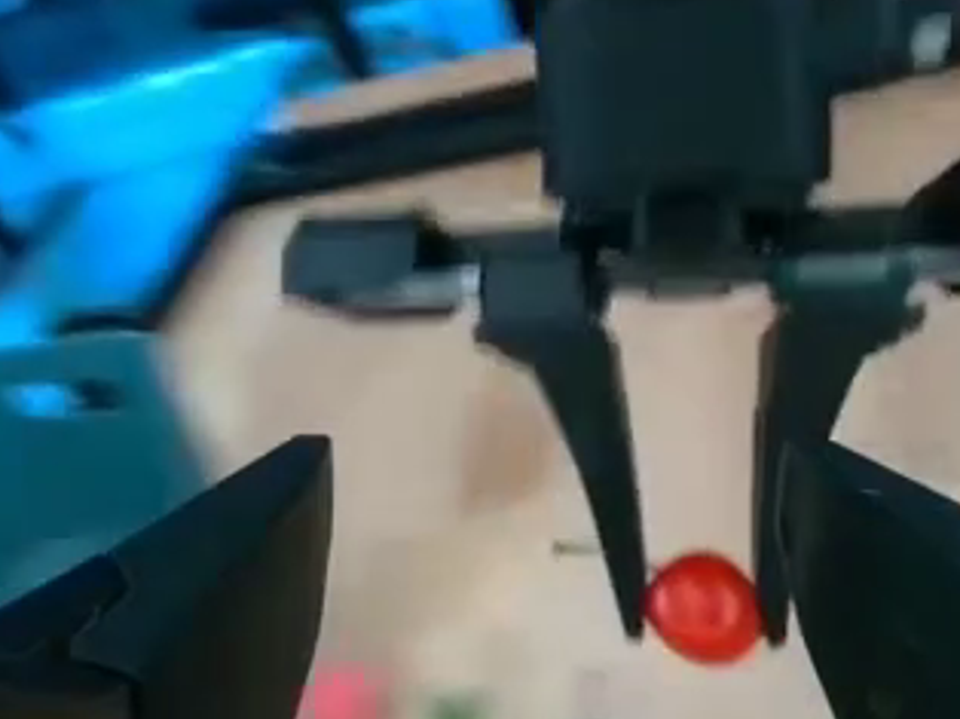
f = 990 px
Euclidean the pink ball at [343, 692]–the red cherry at [701, 610] ... 7.7 inches
the red cherry at [701, 610] width, estimated ... 1.0 inches
closer to camera (the red cherry at [701, 610] vs the pink ball at [343, 692]) ... The red cherry
